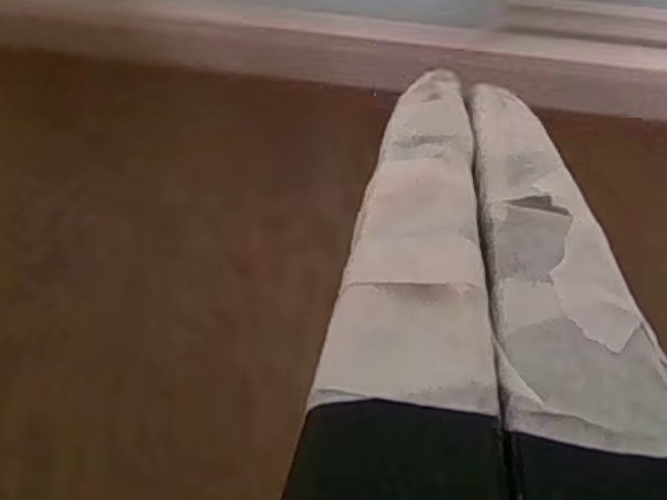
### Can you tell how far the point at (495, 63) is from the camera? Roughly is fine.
About 73cm from the camera.

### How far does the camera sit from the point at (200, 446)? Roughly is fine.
The camera is 71cm from the point at (200, 446).

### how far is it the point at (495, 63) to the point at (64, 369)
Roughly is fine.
Somewhere around 43cm.

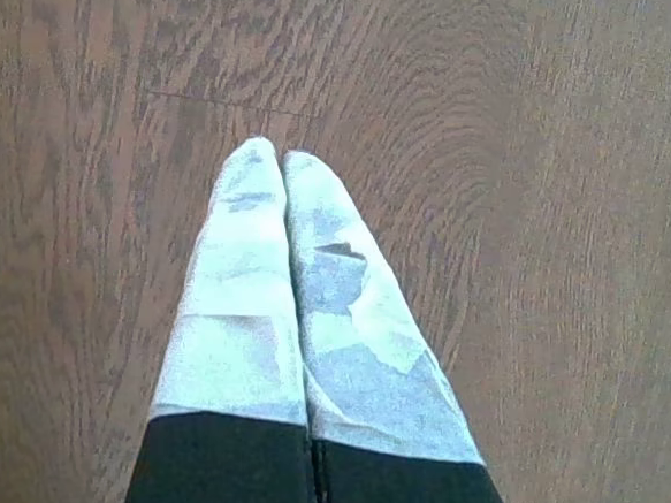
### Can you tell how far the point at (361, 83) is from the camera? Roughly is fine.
About 54cm from the camera.

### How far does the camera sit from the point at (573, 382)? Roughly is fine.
The camera is 64cm from the point at (573, 382).

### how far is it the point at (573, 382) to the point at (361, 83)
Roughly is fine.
Somewhere around 30cm.

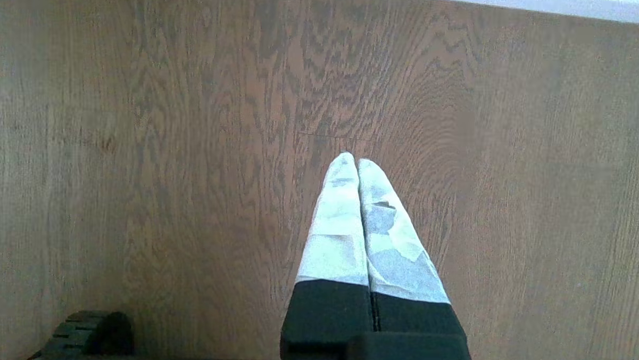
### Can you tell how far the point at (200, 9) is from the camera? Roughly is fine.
About 51cm from the camera.

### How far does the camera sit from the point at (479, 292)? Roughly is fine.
The camera is 58cm from the point at (479, 292).

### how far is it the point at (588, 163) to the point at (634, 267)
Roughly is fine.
Somewhere around 21cm.

